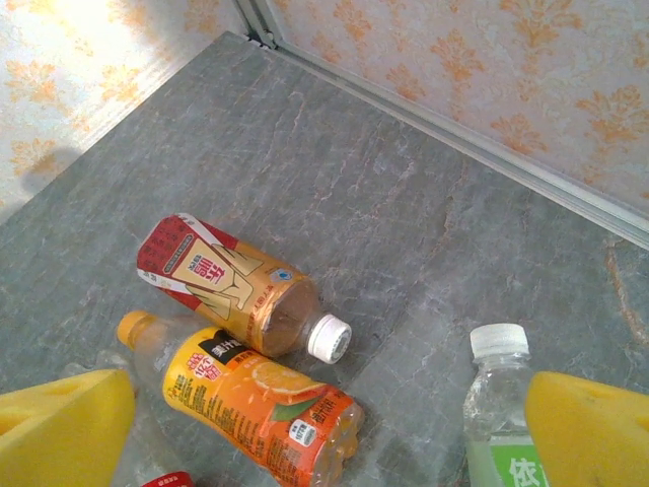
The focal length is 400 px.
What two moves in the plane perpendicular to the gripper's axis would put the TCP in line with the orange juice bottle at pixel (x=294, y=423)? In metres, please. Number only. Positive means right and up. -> (-0.020, -0.119)
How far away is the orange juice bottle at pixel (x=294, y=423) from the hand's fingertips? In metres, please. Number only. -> 0.149
